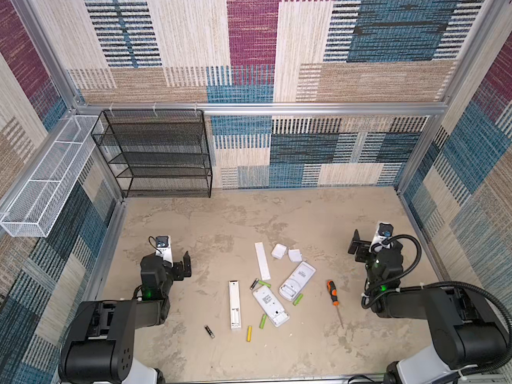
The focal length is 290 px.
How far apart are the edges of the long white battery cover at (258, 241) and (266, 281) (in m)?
0.151
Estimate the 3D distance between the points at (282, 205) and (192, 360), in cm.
65.2
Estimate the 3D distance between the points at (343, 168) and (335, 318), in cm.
62.1
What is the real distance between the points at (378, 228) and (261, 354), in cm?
48.1
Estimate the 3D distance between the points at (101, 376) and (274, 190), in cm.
95.9
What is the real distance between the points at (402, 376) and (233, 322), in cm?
44.4
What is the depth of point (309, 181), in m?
1.267
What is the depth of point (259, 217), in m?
1.151
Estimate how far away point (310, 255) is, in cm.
103.6
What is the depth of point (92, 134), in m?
0.870
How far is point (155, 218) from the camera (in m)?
1.156
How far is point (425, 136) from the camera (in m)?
1.066
